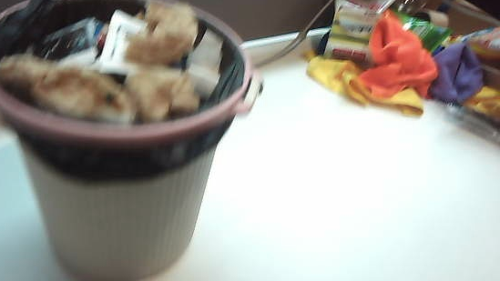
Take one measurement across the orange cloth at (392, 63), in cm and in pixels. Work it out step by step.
True span ≈ 17.4 cm
Opposite edges: (369, 42), (426, 94)
Apparent span = sqrt((426 - 369)^2 + (94 - 42)^2) = 77 px
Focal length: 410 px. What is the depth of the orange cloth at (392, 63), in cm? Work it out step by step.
Depth = focal length * true span / apparent span = 410 * 17.4 / 77 = 92.6 cm
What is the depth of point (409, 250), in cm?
59.7
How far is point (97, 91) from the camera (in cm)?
35.1
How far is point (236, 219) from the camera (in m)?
0.599
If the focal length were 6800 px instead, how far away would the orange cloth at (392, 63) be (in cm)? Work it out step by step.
Depth = focal length * true span / apparent span = 6800 * 17.4 / 77 = 1536.6 cm
